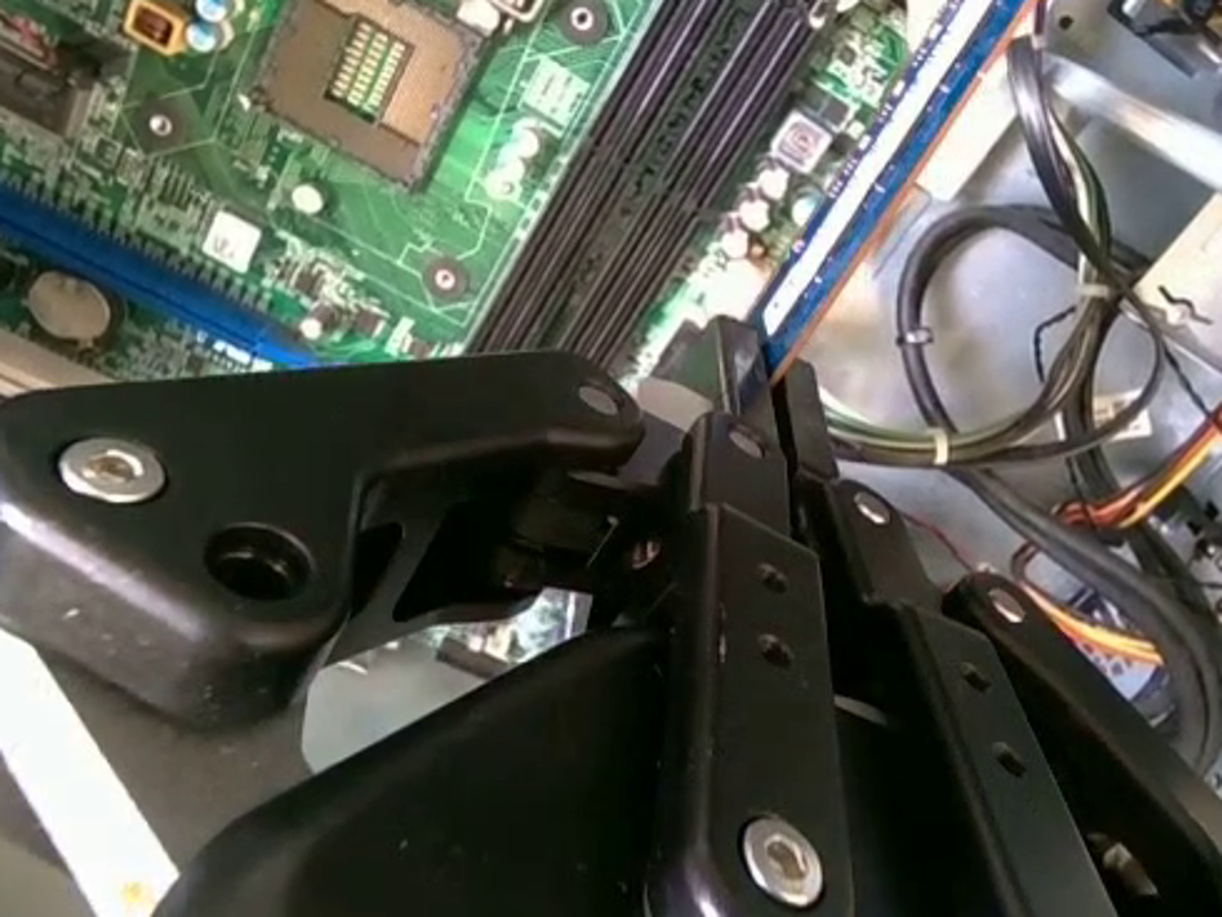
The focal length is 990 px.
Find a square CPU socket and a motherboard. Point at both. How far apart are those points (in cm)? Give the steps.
Square CPU socket: at (371, 71), depth ~ 23.3 cm
Motherboard: at (271, 96), depth ~ 23.4 cm
Gap across the image ~ 2.5 cm
Depth gap = 23.4 - 23.3 = 0.1 cm
Straight-line distance = sqrt(gap across the image**2 + depth gap**2) = sqrt(2.5**2 + 0.1**2) = 2.5 cm
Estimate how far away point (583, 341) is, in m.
0.262
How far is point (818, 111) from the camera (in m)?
0.238
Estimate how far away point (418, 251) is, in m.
0.255
